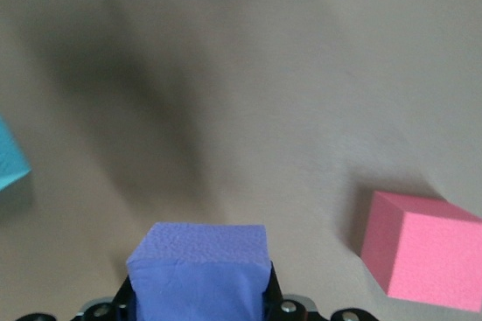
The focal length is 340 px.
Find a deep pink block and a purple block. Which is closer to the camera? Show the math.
Deep pink block: pixel (429, 251), depth ≈ 21.7 cm
Purple block: pixel (199, 275), depth ≈ 12.4 cm
Depths: 12.4 < 21.7
Answer: purple block
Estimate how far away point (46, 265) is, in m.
0.310
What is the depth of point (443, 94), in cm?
25.9
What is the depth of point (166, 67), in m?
0.278
